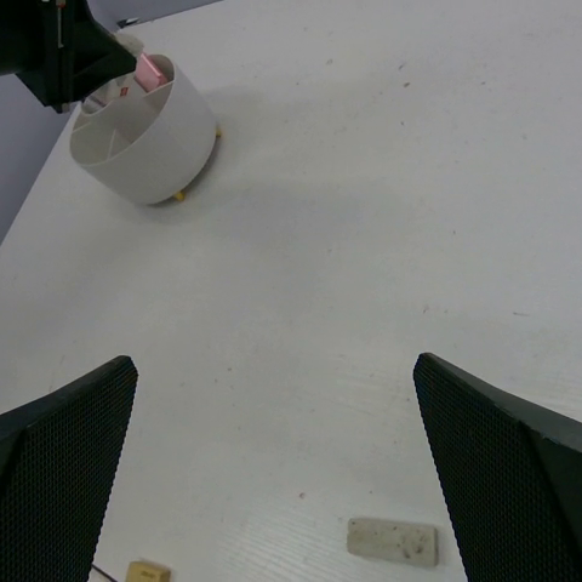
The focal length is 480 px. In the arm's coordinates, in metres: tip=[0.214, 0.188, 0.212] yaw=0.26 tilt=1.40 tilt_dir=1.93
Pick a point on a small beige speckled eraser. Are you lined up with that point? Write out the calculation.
Small beige speckled eraser: at (403, 542)
Where the gripper would land, going straight down: (430, 457)
Error right in the image ≈ -0.021 m
Error up in the image ≈ -0.049 m
Image right, in the arm's axes = (cos(yaw), sin(yaw)) = (cos(0.26), sin(0.26)) = (0.966, 0.257)
Image up, in the arm's axes = (-sin(yaw), cos(yaw)) = (-0.257, 0.966)
Move = error right × image right + error up × image up = -0.021 × (0.966, 0.257) + (-0.049) × (-0.257, 0.966) = (-0.008, -0.053) m
Goal = tip + move = (0.214, 0.188) + (-0.008, -0.053) = (0.206, 0.135) m
Length of the move = √((-0.008)² + (-0.053)²) = 0.054 m
Lined up (within 0.02 m)? 0.054 ≥ 0.02, so no
